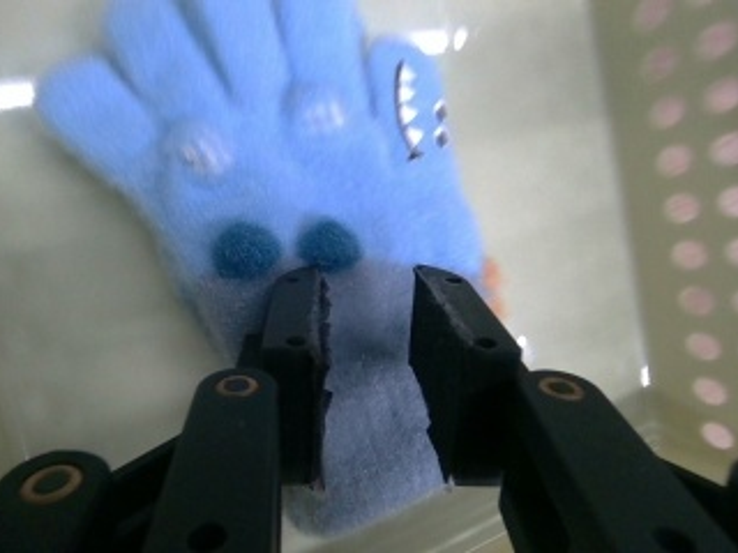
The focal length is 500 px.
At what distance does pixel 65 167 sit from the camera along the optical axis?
0.352 feet

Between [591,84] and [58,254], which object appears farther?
[591,84]

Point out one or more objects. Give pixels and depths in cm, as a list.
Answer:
- glove (298, 197): 9.4 cm

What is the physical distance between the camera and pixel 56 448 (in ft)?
0.36

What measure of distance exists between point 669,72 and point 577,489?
14.8cm

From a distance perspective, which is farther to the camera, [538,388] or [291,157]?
[291,157]

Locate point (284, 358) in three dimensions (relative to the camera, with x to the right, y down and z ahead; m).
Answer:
(-0.012, 0.012, 0.071)

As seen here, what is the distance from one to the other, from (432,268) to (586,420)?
1.65 inches

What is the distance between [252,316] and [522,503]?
5.1cm

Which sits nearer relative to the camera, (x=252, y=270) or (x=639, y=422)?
(x=252, y=270)

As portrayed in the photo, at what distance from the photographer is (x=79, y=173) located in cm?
10.9

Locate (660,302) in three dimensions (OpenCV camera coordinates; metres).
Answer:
(0.097, 0.009, 0.176)

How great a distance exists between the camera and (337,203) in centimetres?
9.9

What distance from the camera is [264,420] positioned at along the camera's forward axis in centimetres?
6.1

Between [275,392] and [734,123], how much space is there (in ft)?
0.49

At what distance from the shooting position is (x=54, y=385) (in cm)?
10.8

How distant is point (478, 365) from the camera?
0.07 m

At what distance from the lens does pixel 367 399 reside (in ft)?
0.32
